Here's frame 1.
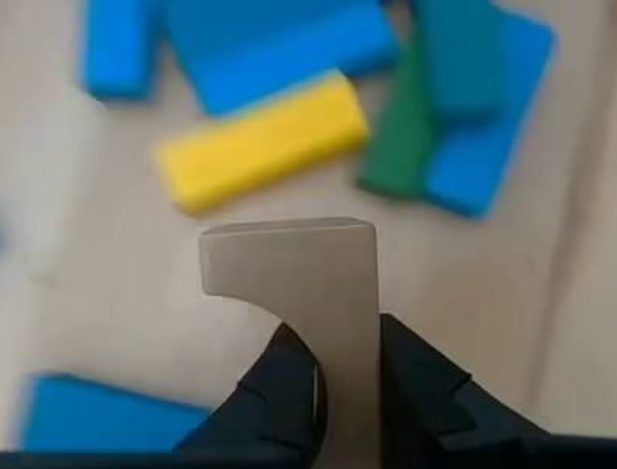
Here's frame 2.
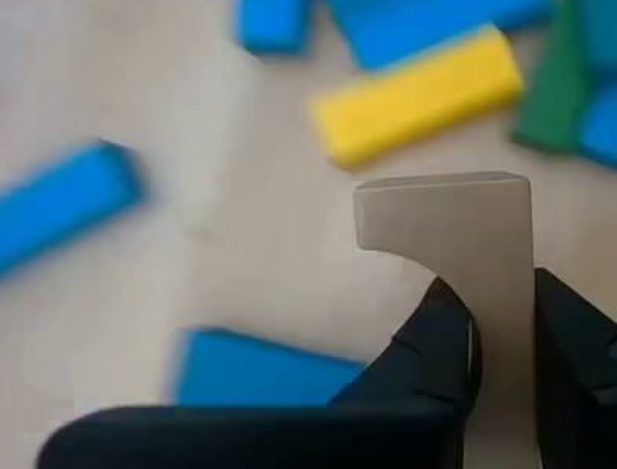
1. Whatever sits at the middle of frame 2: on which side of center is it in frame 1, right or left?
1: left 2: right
1: left
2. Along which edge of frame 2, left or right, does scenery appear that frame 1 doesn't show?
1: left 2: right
1: left
